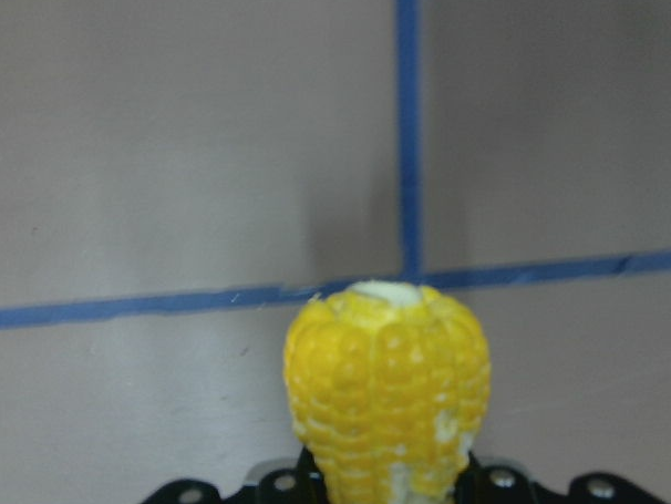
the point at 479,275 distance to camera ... 25.0 cm
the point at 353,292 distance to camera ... 12.8 cm
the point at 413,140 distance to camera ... 23.3 cm
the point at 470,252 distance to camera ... 24.7 cm
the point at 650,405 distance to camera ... 27.1 cm
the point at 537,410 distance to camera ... 26.9 cm
